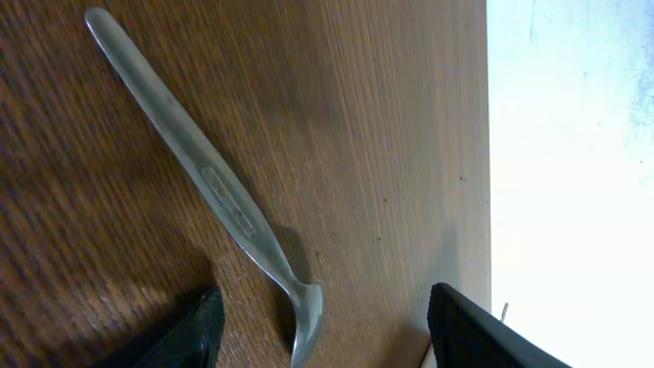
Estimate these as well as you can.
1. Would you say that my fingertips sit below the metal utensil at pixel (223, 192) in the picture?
yes
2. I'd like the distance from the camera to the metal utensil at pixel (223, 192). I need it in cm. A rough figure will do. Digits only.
9
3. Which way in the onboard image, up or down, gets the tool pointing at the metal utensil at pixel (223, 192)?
up
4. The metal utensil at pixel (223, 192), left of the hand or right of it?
left
